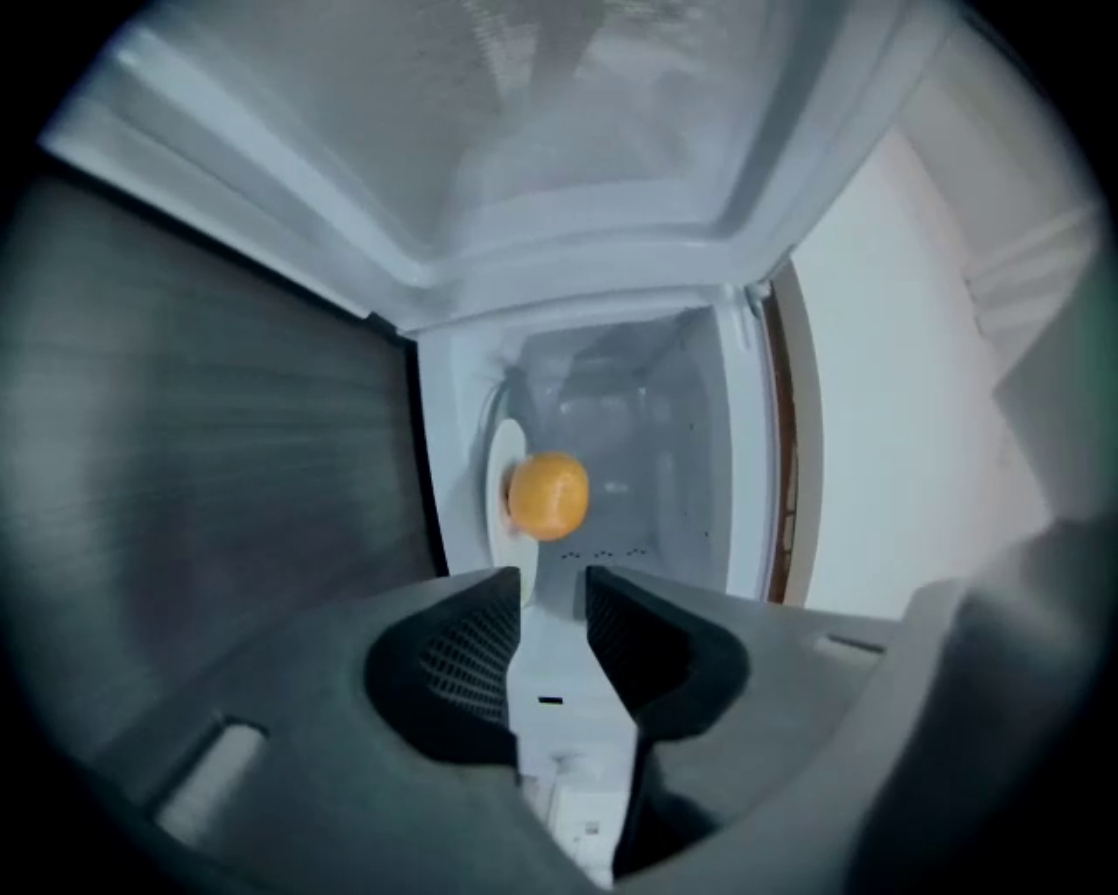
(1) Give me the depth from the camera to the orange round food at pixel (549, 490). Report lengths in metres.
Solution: 0.180 m
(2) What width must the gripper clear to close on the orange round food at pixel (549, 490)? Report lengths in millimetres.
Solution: 57 mm
